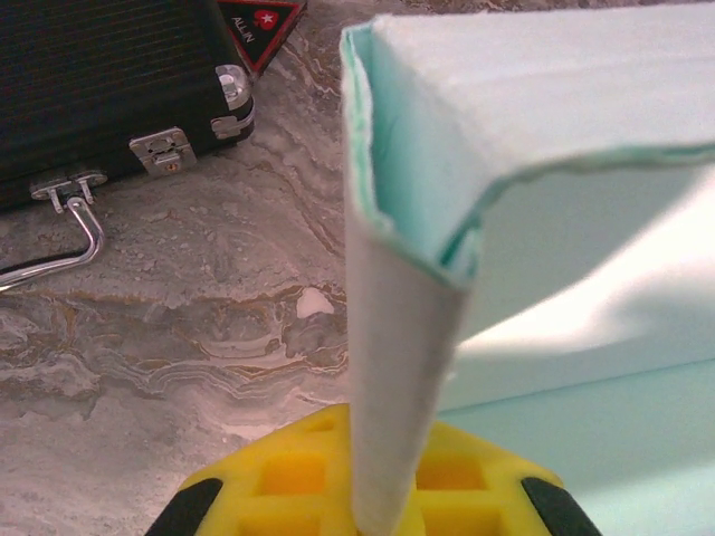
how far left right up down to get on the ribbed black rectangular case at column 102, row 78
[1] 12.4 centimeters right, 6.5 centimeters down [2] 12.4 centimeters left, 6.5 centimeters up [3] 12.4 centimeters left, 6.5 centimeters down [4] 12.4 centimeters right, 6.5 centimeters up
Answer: 2
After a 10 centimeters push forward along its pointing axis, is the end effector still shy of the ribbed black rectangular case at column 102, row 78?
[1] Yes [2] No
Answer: 1
